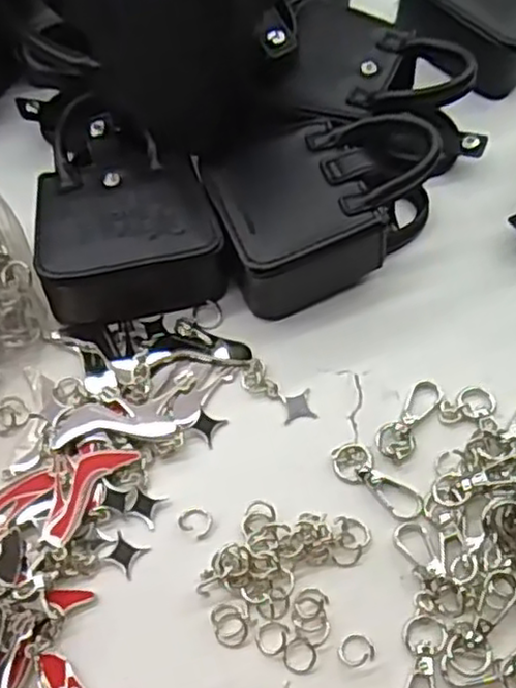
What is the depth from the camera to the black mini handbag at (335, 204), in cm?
32.3
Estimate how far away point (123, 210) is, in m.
0.301
